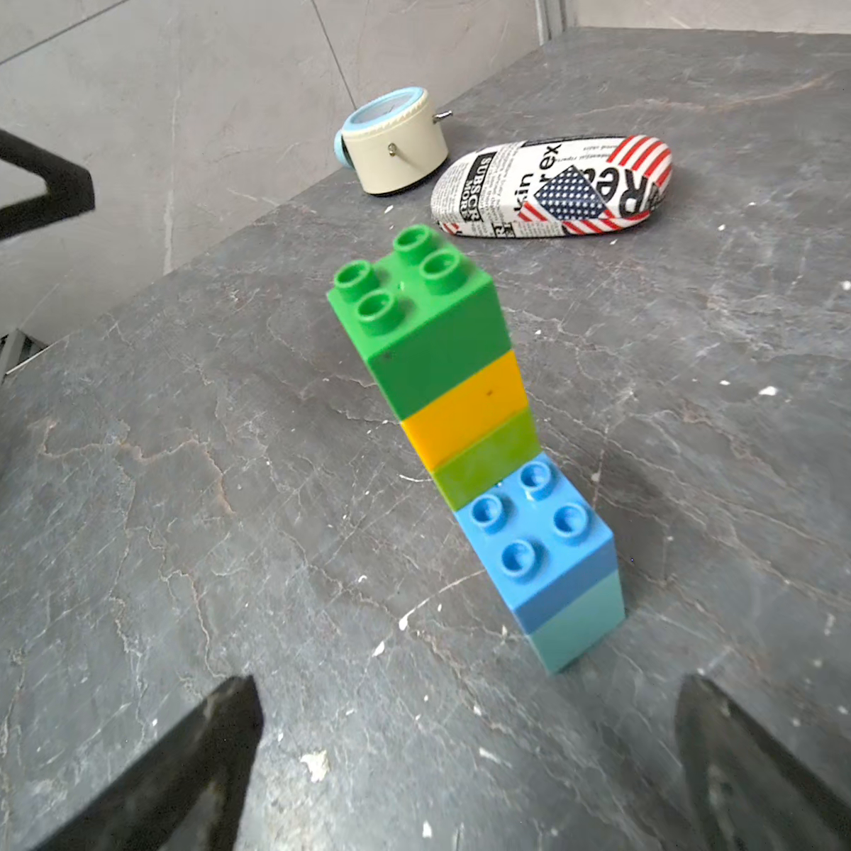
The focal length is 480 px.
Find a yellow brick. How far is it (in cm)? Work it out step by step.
Pixel: (477, 405)
Endpoints: (415, 448), (520, 378)
Apparent span = sqrt((520 - 415)**2 + (448 - 378)**2) = 126 px
Physical span ~ 3.0 cm
Distance from the camera = focal length * physical span / apparent span = 480 * 3.0 / 126 = 11.4 cm
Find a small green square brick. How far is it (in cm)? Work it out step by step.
Pixel: (566, 636)
Endpoints: (538, 657), (622, 594)
Apparent span = sqrt((622 - 538)**2 + (657 - 594)**2) = 105 px
Physical span ~ 3.0 cm
Distance from the camera = focal length * physical span / apparent span = 480 * 3.0 / 105 = 13.7 cm
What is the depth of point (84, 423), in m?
0.346
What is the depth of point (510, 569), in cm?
11.5
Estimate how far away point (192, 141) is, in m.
0.502
